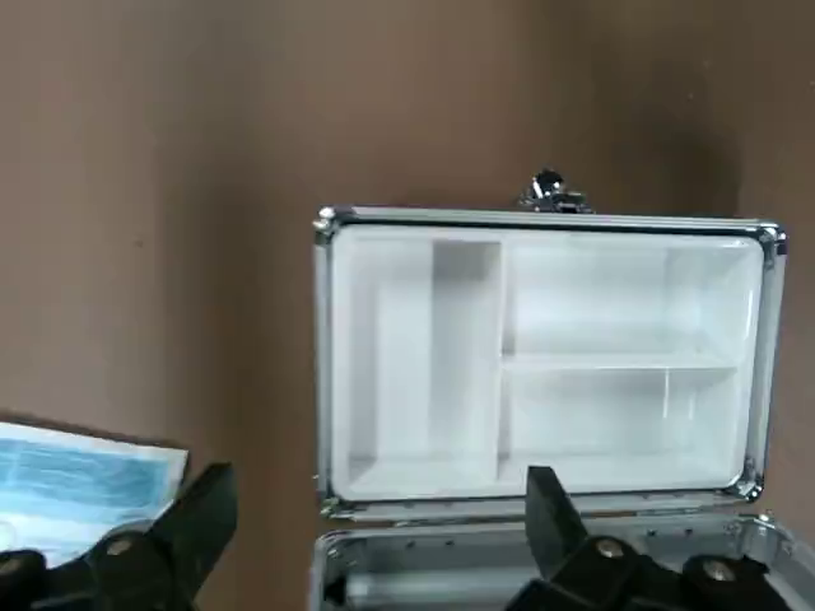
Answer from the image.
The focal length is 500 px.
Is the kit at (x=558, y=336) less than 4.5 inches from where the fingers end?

No.

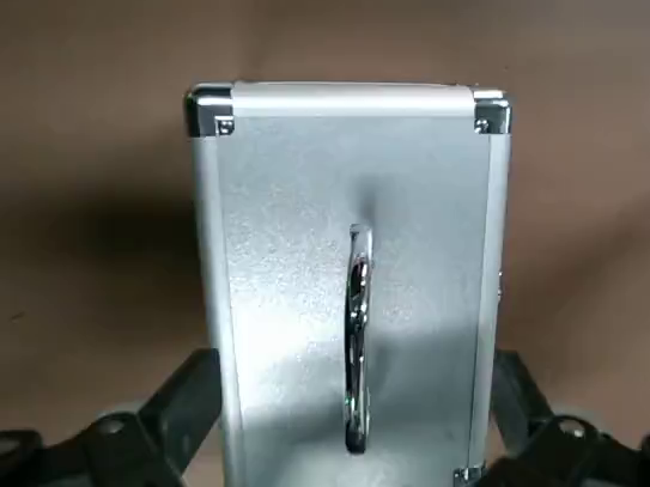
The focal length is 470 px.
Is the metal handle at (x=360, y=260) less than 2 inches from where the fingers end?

No.

